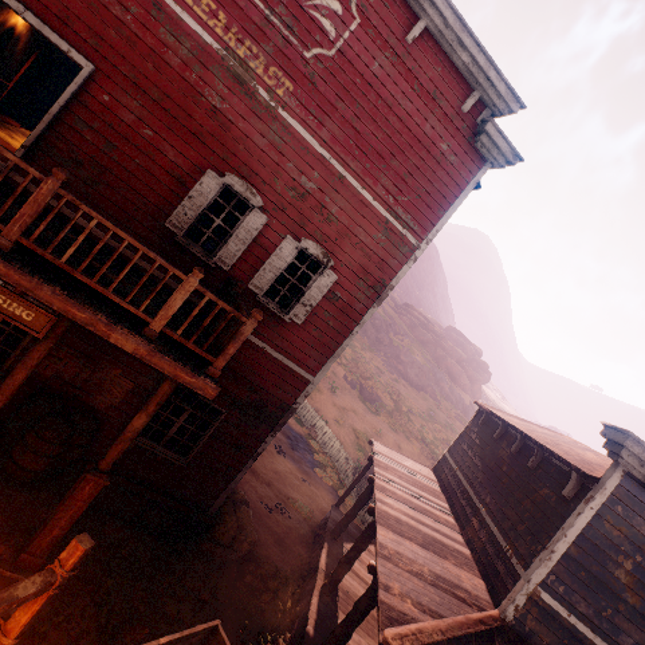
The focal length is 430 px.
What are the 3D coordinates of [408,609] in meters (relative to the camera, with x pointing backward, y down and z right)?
(-6.67, 4.26, 1.30)

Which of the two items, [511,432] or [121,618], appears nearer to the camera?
[121,618]

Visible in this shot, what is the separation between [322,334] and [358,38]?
20.4ft

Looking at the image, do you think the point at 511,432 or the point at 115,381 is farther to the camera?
the point at 511,432

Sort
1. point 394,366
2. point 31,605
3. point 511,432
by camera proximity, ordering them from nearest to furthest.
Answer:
1. point 31,605
2. point 511,432
3. point 394,366

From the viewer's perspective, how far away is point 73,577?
7.75 meters

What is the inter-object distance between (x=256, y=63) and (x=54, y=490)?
8.63 meters

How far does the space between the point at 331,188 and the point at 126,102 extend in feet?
13.4

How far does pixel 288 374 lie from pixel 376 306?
2.58 metres

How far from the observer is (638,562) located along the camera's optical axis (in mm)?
7479

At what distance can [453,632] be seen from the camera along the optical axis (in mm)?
6618

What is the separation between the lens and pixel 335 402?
30.6m

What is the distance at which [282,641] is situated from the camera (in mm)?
10127

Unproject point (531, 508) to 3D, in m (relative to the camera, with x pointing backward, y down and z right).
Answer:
(-8.93, 3.78, 4.29)

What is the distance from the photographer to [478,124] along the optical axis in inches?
373

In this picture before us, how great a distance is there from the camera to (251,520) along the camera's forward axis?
1164cm

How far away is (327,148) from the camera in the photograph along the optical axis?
8675mm

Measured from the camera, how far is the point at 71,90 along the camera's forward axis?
706cm

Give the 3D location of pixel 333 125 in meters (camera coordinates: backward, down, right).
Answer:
(-8.57, -4.07, 0.23)

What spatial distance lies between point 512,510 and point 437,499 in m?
3.25

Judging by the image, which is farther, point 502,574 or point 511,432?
point 511,432

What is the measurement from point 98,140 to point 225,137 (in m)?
2.20

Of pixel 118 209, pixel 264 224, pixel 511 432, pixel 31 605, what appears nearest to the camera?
pixel 31 605
